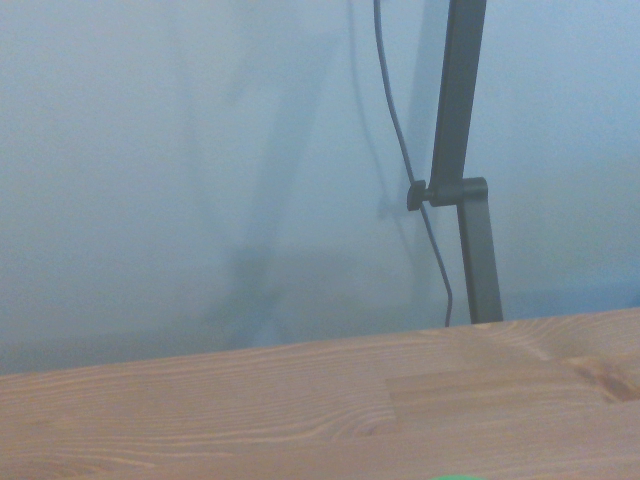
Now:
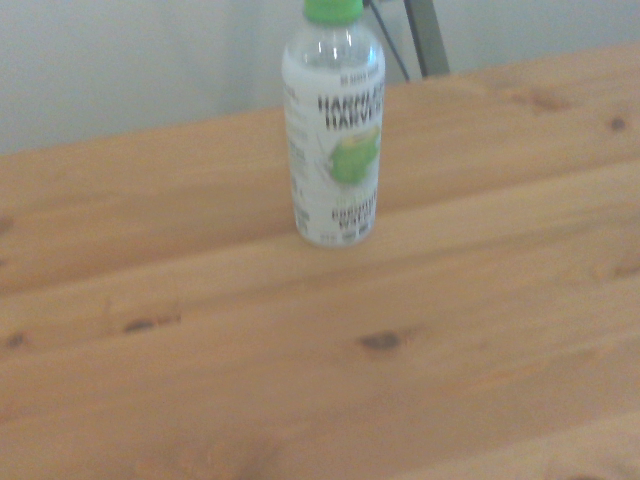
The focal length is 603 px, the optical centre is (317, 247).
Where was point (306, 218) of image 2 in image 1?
out of view
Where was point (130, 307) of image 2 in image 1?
out of view
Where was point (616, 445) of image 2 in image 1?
out of view
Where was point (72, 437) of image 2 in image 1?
out of view
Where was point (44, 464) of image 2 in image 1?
out of view
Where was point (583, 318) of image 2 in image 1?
out of view
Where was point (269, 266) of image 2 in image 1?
out of view
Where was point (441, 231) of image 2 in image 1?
out of view
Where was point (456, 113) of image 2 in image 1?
[516, 384]
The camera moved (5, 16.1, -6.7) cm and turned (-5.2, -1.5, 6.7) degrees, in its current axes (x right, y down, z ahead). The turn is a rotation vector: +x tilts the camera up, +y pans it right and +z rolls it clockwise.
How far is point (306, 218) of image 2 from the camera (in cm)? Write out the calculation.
Same point in image 1: out of view, so can't triangulate
Estimated depth ≈ 42.4 cm
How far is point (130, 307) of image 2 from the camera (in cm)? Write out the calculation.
Same point in image 1: out of view, so can't triangulate
Estimated depth ≈ 41.0 cm
